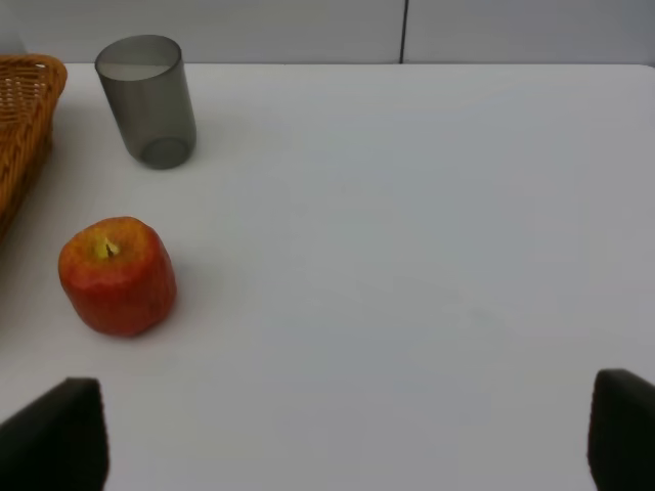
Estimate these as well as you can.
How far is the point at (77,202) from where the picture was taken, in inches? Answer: 20.7 in
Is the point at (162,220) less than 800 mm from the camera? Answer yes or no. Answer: yes
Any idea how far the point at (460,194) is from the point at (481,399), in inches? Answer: 7.4 in
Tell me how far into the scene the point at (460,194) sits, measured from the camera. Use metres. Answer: 0.517 m
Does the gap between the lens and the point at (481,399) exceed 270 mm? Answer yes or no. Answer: yes
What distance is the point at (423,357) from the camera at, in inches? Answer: 16.2 in
